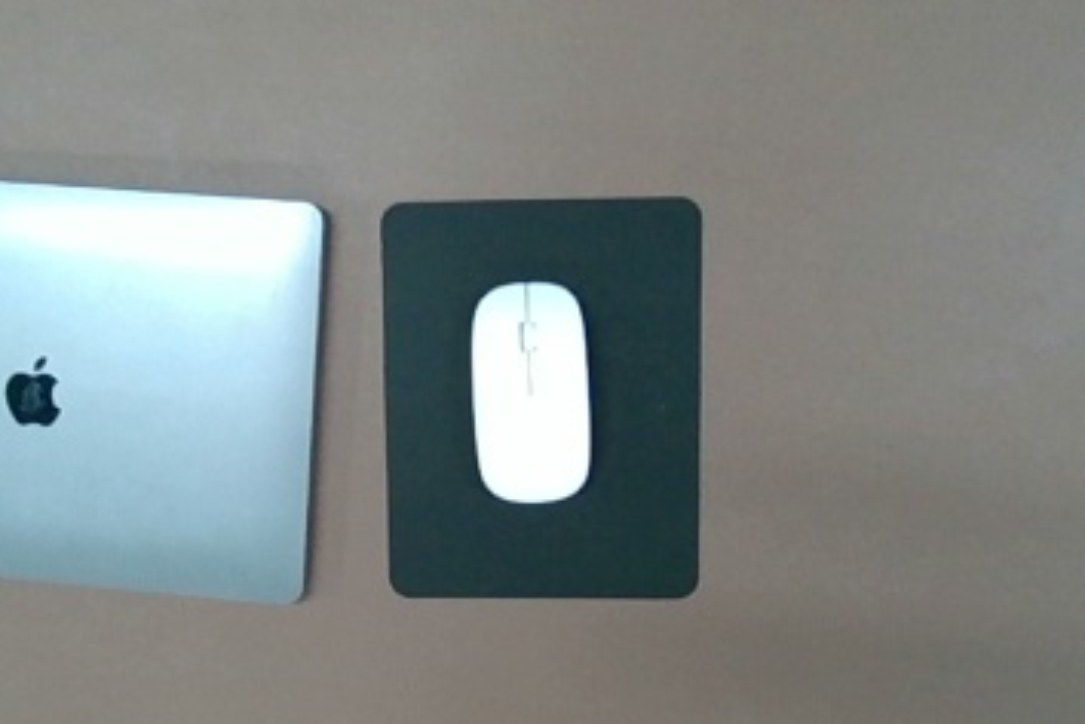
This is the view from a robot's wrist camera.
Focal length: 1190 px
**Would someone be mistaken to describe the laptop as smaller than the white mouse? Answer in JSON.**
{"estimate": "yes"}

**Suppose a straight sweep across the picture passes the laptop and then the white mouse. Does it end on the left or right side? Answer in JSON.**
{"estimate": "right"}

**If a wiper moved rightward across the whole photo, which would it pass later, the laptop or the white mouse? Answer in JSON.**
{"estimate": "the white mouse"}

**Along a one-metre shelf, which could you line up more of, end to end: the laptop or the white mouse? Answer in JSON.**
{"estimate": "the white mouse"}

